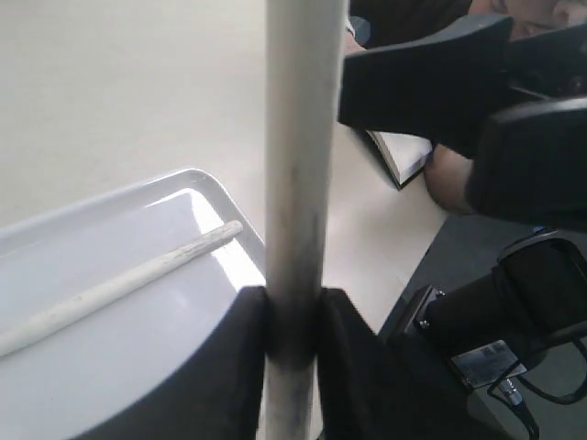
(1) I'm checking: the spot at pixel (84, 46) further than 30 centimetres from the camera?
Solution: yes
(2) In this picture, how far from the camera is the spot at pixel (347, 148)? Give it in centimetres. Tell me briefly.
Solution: Relative to the camera, the spot at pixel (347, 148) sits at a depth of 65.6 centimetres.
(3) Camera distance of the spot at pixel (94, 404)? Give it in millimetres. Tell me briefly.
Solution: The spot at pixel (94, 404) is at a depth of 262 millimetres.
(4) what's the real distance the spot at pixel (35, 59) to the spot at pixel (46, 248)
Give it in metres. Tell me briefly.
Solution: Straight-line distance, the spot at pixel (35, 59) to the spot at pixel (46, 248): 0.174 metres.
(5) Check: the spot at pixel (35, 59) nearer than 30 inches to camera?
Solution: yes
